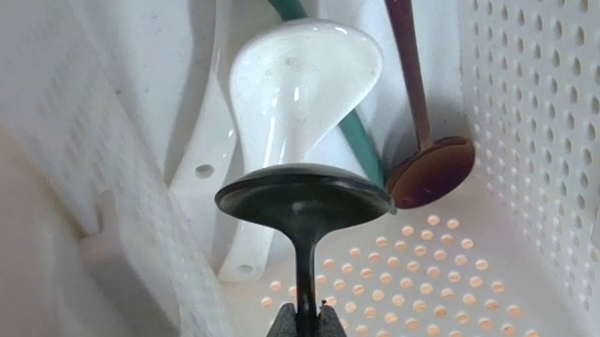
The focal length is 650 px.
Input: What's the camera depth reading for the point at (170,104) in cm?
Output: 21.7 cm
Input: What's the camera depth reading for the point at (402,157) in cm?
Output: 26.2 cm
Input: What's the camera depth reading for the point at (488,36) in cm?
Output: 21.6 cm
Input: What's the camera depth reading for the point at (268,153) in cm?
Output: 22.2 cm
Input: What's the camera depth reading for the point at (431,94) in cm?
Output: 24.7 cm
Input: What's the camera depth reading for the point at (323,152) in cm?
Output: 24.7 cm
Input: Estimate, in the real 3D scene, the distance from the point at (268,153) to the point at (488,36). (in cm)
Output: 8.2 cm
